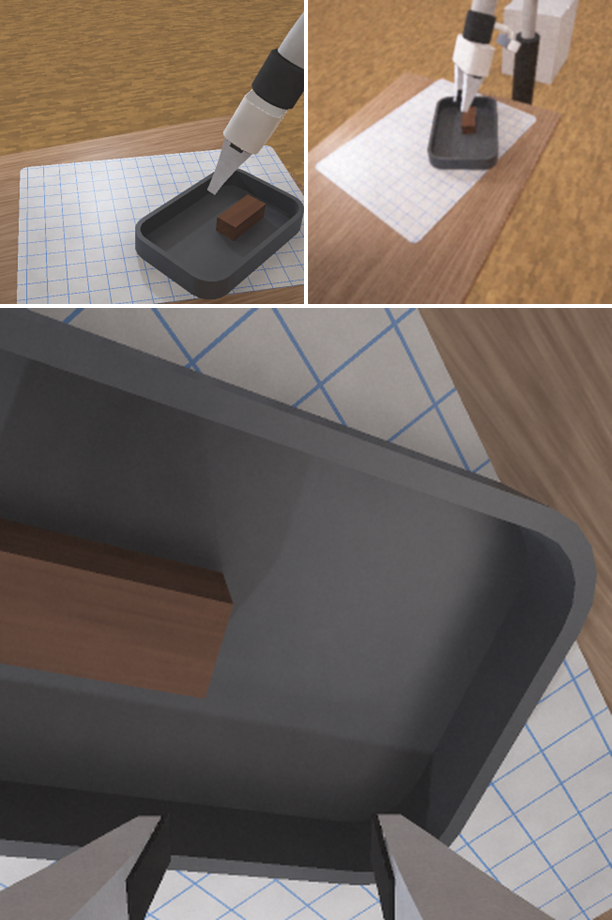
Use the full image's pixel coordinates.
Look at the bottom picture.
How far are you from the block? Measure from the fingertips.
~90 millimetres
